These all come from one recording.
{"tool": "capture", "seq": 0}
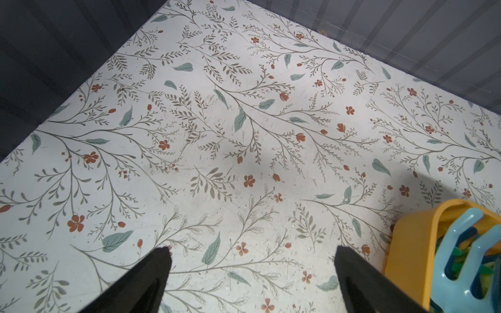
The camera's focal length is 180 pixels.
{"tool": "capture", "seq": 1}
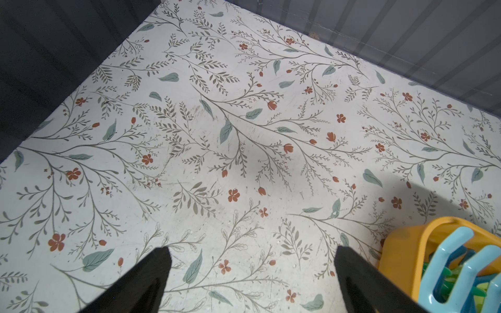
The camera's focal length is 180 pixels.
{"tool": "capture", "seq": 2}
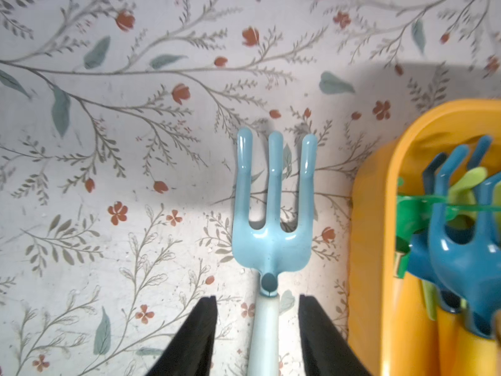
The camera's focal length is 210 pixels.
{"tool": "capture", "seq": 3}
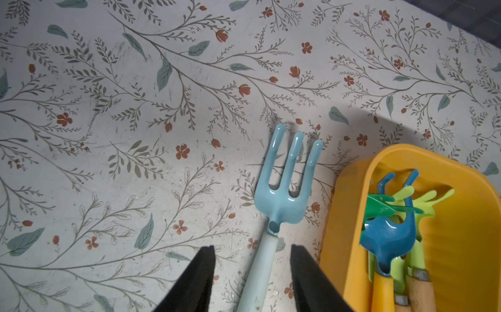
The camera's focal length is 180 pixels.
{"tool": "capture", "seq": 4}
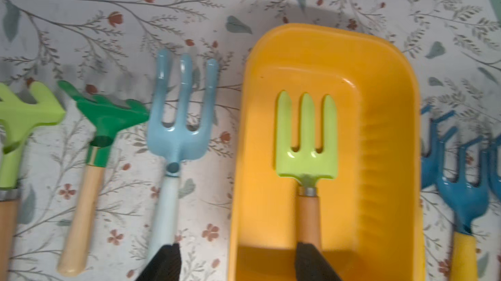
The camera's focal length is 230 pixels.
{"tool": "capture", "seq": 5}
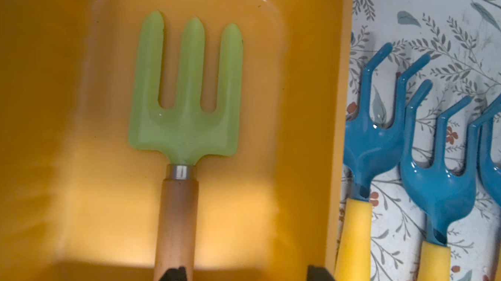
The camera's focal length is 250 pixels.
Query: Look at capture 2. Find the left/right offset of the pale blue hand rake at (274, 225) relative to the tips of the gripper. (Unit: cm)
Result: 1.6 cm to the right.
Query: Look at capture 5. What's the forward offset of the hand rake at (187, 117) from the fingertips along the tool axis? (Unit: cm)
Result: 9.1 cm.
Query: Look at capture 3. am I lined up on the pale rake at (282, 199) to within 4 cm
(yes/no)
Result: No.
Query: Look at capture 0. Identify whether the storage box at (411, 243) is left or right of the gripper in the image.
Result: Right.
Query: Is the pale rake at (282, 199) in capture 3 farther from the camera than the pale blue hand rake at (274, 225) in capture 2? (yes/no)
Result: Yes.
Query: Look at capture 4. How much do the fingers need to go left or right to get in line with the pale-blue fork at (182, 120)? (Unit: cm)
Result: 5.4 cm to the left.
